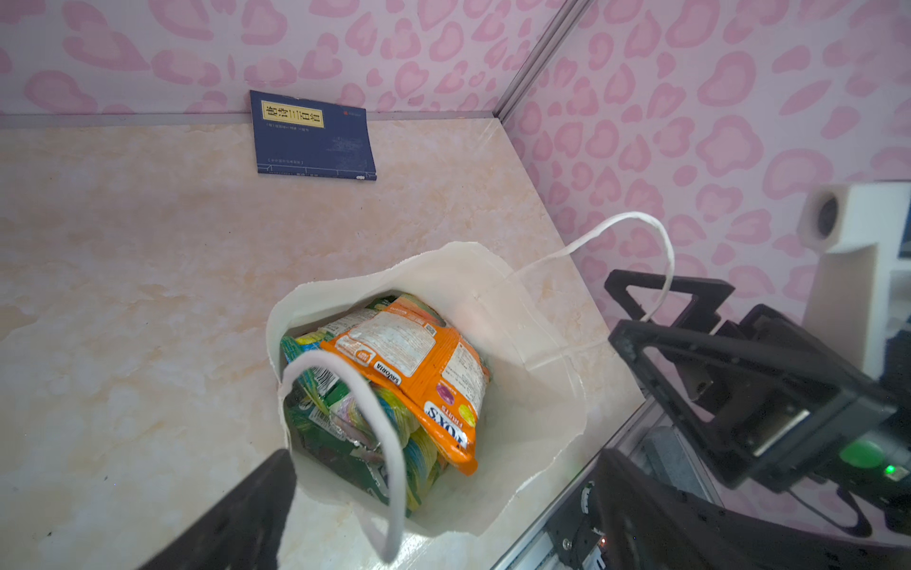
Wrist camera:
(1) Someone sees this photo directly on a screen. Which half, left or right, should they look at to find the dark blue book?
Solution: Left.
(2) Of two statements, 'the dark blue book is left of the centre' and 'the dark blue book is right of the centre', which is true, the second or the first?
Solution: The first.
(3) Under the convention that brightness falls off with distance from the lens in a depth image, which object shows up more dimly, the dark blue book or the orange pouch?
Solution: The dark blue book.
